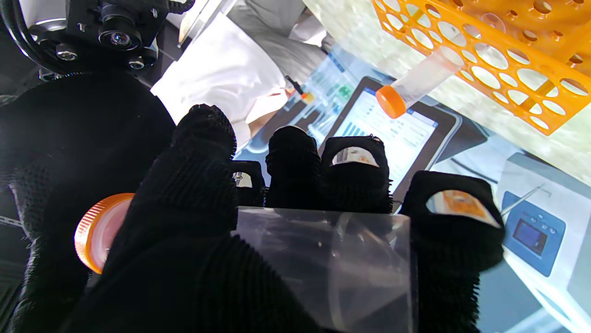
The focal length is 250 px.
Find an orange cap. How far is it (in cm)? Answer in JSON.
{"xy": [390, 101], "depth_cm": 24.7}
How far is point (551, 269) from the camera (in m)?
0.431
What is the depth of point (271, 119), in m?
1.161
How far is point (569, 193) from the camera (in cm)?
46.2
